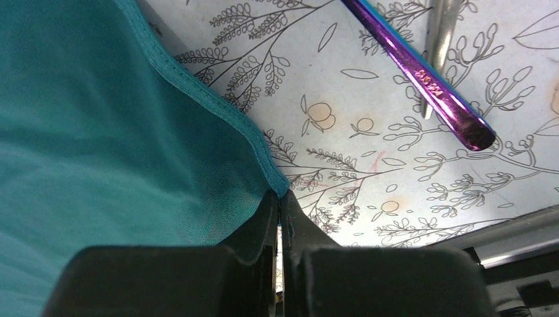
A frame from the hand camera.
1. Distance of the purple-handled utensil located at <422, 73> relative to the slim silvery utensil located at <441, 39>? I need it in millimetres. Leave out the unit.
12
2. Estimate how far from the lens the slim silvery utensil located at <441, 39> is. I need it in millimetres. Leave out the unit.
93
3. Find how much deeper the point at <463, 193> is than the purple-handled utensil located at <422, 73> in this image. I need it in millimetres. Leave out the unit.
45
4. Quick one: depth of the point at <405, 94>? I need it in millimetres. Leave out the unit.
111
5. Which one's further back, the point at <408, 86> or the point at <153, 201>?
point at <153, 201>
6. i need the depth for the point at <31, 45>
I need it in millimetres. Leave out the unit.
109
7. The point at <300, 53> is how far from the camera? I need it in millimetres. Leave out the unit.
104
